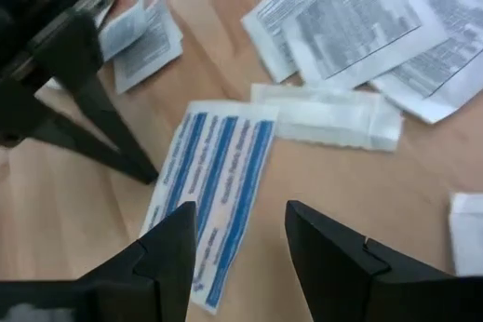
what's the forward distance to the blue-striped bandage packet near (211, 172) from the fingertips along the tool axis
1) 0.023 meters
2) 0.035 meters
2
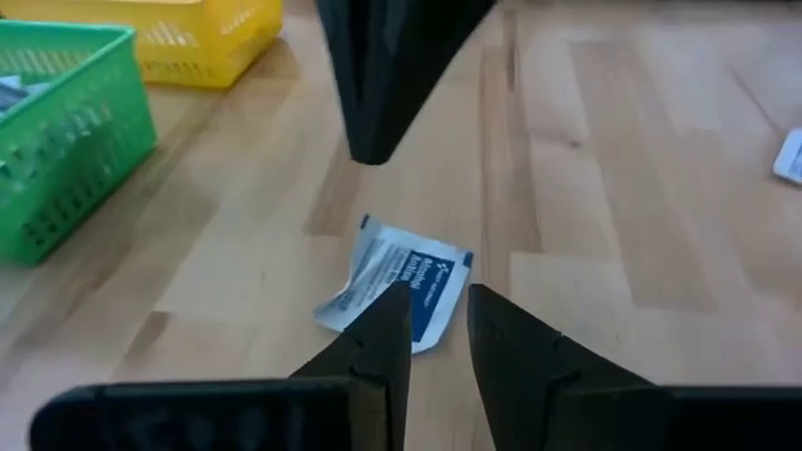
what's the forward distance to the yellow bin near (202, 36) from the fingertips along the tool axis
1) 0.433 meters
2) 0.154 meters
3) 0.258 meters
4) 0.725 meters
2
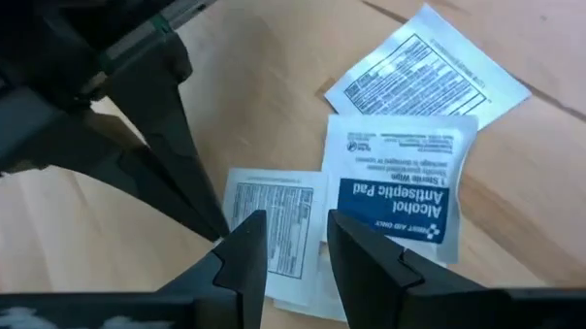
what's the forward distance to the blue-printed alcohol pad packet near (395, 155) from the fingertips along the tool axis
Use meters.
0.015 meters
